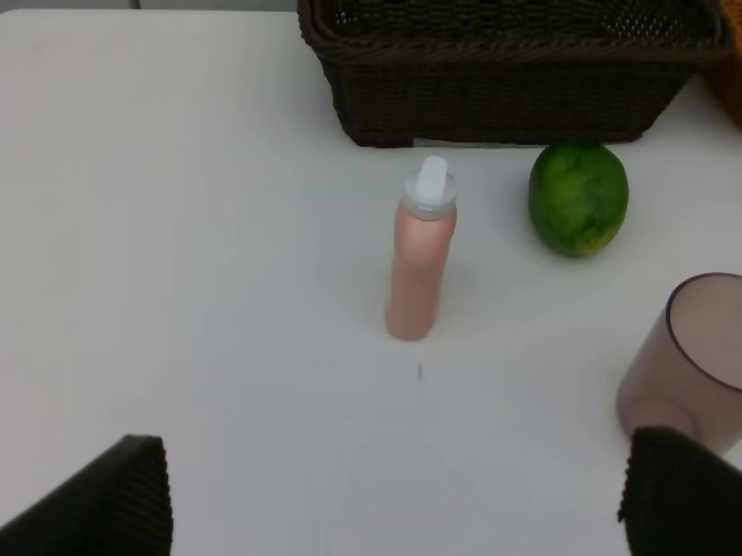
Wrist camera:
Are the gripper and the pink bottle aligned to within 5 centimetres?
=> Yes.
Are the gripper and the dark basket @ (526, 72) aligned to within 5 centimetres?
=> No.
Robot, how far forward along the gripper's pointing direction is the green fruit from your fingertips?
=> 33.0 centimetres.
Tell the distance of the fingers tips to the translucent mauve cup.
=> 25.1 centimetres.
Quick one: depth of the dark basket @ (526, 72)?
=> 47.4 centimetres.
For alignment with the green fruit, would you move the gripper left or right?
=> Right.
